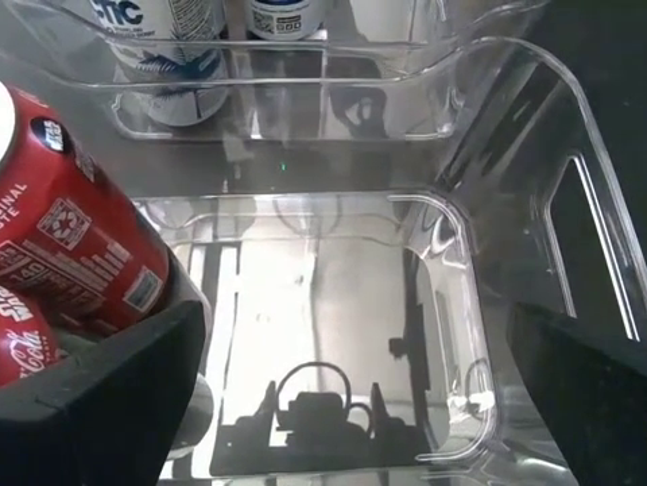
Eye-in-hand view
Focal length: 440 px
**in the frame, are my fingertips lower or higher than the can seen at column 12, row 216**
The fingertips are lower in the frame.

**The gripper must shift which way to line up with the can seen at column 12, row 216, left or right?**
Left.

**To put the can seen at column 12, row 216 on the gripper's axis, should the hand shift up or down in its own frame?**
It's up.

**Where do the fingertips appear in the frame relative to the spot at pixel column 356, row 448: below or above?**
The fingertips appear above the spot at pixel column 356, row 448 in the frame.

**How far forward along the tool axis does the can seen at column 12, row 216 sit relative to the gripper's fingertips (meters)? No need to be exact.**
I'd say 0.02 m.

